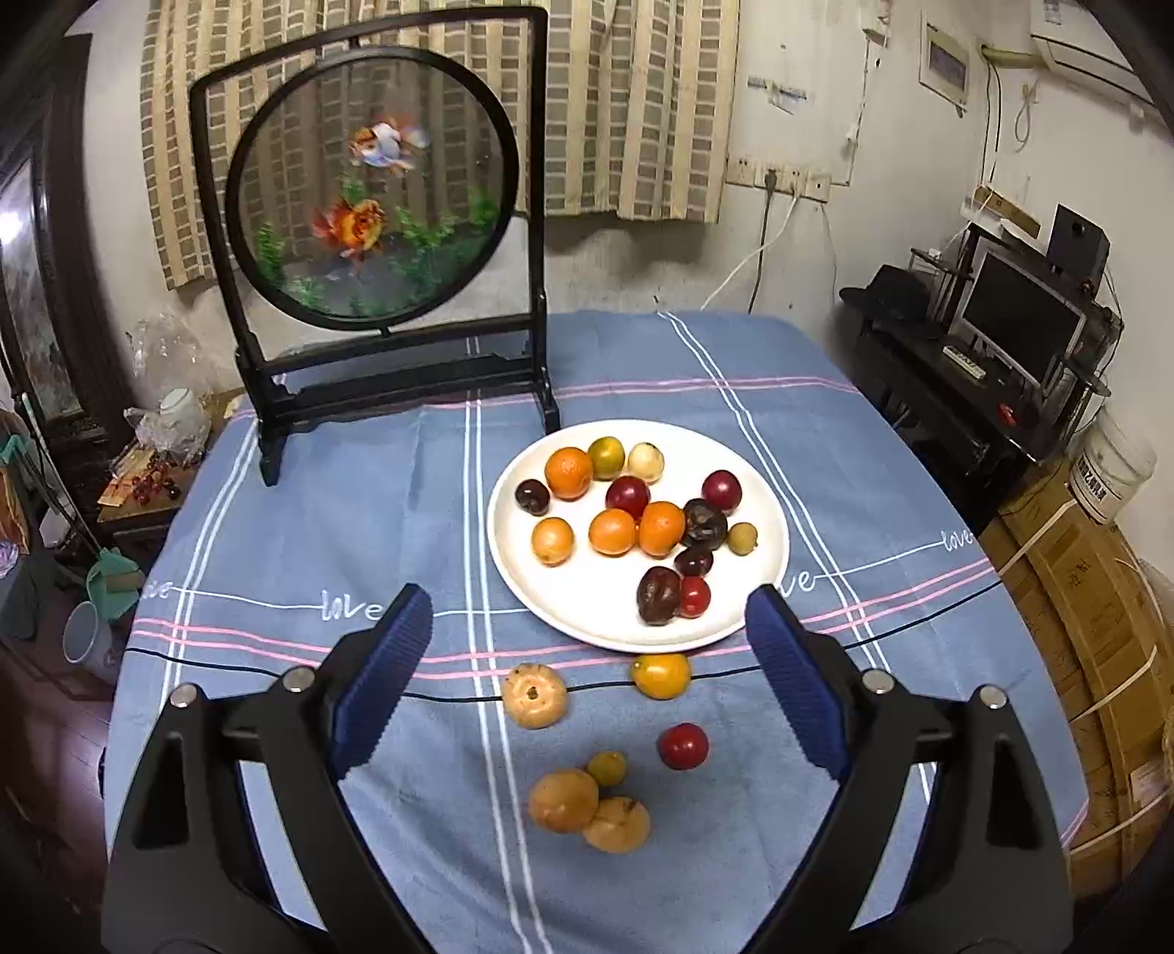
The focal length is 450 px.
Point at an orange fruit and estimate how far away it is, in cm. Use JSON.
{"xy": [569, 468], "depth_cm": 39.7}
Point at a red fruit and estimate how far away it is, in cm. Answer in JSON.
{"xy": [682, 746], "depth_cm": 24.4}
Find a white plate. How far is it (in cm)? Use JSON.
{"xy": [585, 597], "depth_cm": 34.2}
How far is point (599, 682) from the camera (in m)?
0.299
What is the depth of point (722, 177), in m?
0.830
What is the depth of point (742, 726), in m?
0.270
